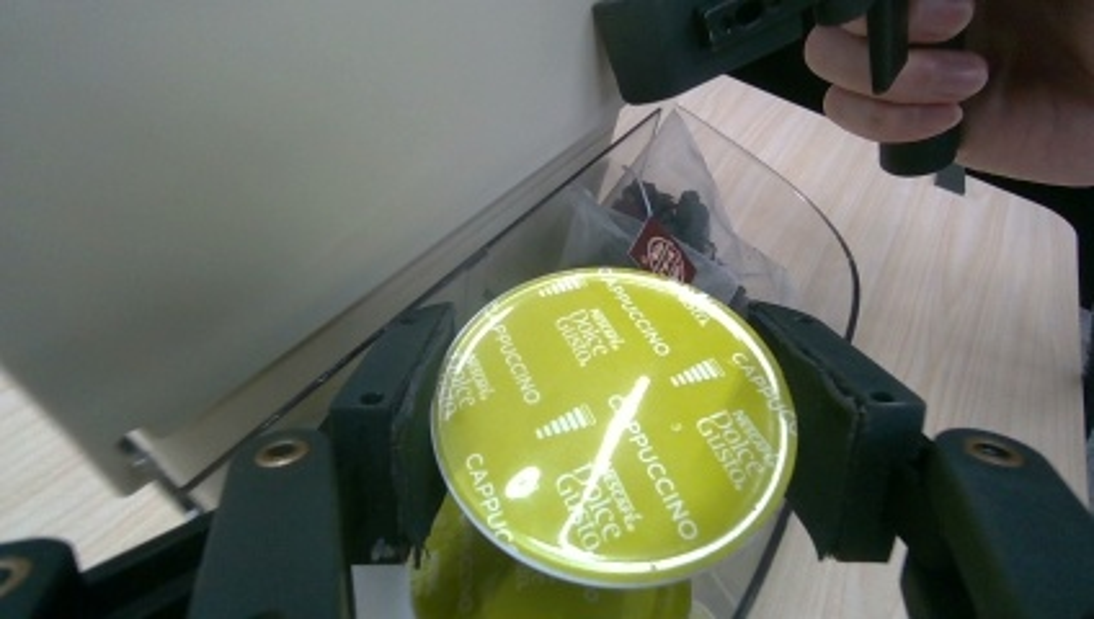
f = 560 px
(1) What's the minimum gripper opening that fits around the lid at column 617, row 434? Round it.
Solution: 5 centimetres
